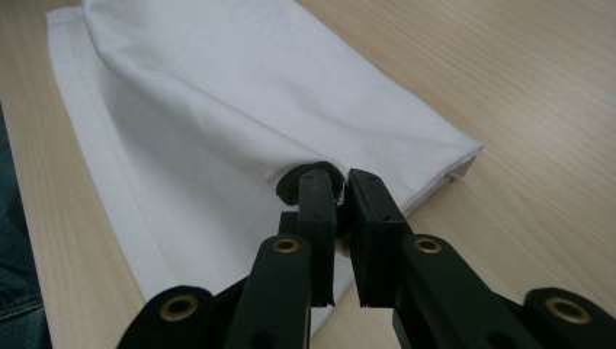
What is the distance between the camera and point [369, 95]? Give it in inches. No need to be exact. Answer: 9 in
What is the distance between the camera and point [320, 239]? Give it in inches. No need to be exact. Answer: 3 in
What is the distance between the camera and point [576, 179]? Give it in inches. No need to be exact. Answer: 8 in
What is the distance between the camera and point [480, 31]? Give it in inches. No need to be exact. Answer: 11 in
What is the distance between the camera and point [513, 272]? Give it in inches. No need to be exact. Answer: 7 in
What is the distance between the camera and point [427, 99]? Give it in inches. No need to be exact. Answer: 9 in
